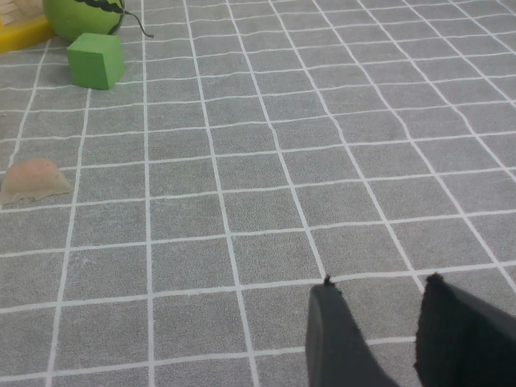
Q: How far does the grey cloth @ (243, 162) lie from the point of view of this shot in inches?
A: 13.4 inches
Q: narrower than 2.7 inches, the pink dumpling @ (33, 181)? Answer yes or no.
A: yes
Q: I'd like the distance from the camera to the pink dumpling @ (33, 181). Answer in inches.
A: 13.0 inches
